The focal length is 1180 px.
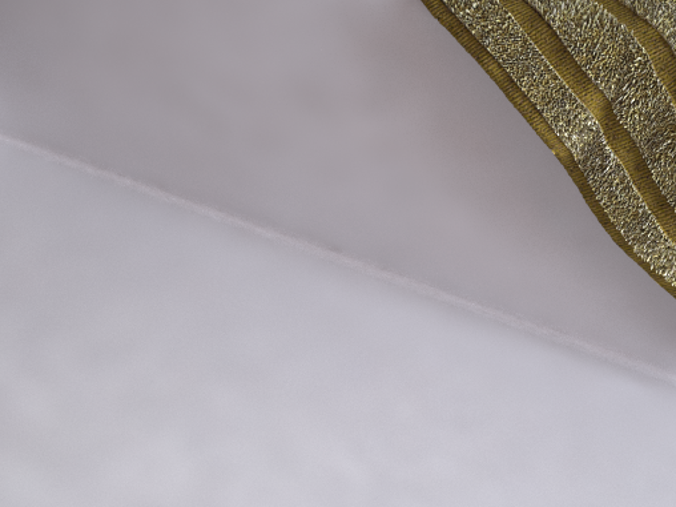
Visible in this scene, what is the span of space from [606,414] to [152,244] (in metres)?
0.64

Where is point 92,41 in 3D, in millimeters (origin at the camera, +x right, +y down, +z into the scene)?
(-329, -284, 1552)

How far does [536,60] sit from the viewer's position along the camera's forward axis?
1286mm

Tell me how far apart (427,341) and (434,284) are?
3.6 inches

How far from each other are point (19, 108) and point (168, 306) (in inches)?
15.6

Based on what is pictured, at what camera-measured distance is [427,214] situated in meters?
1.55

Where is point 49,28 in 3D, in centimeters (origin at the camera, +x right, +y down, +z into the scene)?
(-39, -31, 156)

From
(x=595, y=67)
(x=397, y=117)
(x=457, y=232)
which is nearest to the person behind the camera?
(x=595, y=67)

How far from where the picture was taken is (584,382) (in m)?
1.56

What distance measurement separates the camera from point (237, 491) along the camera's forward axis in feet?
4.56

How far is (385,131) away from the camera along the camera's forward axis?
1477 mm

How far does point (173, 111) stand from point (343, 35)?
0.99 feet

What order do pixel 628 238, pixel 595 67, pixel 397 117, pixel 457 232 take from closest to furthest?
pixel 595 67
pixel 628 238
pixel 397 117
pixel 457 232

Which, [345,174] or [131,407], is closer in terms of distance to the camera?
[131,407]

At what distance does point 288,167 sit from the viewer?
1579 millimetres

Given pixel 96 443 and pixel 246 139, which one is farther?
pixel 246 139

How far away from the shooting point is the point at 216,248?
1.65 metres

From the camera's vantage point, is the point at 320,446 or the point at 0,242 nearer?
the point at 320,446

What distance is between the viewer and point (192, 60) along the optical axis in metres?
1.51

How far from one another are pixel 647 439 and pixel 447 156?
425 millimetres

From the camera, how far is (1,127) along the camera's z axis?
1738mm

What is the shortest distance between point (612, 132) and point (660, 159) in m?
0.06

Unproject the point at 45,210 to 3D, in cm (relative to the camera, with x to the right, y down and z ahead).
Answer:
(-42, -6, 166)
